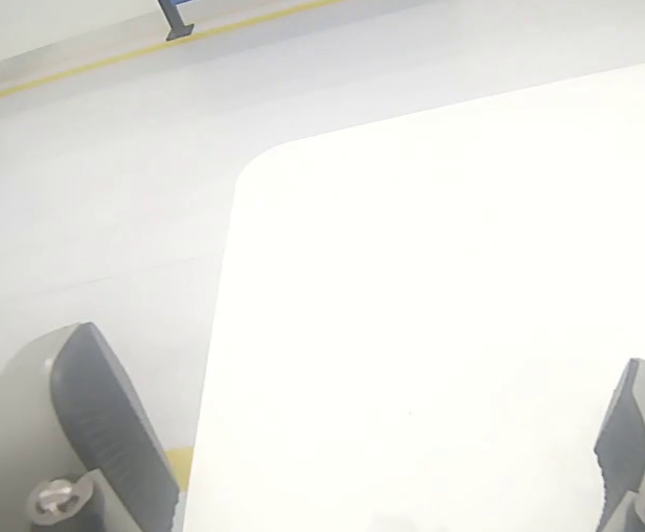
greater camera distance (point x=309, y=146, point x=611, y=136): point x=309, y=146
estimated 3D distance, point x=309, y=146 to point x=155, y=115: 7 feet
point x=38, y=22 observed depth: 10 feet
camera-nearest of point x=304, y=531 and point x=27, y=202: point x=304, y=531
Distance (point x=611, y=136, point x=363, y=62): 6 feet
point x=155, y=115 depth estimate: 8 feet
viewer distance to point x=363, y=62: 7 feet
